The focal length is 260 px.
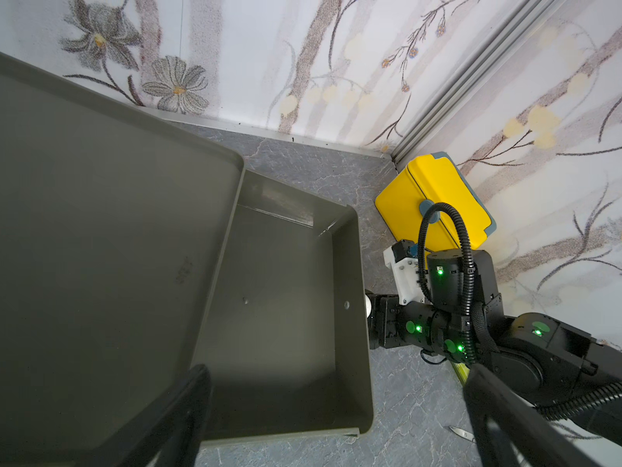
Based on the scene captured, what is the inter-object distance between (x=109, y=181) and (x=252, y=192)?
0.11m

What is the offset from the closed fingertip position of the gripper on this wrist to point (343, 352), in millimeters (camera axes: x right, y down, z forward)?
(23, 59, 156)

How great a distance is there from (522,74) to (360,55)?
36.1 cm

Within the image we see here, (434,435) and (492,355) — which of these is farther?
(434,435)

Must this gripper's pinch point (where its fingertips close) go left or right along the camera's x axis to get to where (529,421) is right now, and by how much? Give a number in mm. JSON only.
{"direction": "right", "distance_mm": 47}

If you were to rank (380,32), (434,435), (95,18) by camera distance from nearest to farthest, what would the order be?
(95,18)
(434,435)
(380,32)

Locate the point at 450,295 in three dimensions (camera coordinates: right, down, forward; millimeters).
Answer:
(150, 62, 266)

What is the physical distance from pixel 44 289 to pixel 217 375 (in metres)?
0.12

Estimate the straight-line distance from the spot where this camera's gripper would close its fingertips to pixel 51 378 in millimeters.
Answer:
132

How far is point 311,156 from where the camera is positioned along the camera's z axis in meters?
0.60

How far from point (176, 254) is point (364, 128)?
0.64m

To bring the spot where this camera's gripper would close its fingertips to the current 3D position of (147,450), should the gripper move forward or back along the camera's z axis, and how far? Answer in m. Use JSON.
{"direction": "back", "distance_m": 0.025}

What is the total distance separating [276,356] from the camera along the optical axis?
23.5cm

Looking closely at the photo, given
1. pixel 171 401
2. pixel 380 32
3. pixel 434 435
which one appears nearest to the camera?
pixel 171 401

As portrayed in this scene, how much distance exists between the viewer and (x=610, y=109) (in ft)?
1.36

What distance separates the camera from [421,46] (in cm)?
54.9

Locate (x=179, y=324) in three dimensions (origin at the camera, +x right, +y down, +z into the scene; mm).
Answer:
(-76, 50, 161)

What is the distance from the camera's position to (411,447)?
1.310 ft

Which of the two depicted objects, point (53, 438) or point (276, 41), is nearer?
point (53, 438)

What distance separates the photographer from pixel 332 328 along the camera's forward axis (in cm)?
27.2

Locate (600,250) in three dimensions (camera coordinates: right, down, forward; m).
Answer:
(0.543, 0.031, 0.437)

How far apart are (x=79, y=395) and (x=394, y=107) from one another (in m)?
0.74

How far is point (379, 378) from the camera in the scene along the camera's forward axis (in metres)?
0.43

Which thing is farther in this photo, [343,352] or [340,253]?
[340,253]

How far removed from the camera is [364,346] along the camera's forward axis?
0.747ft

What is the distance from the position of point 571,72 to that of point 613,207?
0.26m

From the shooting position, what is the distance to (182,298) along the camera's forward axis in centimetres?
16.8
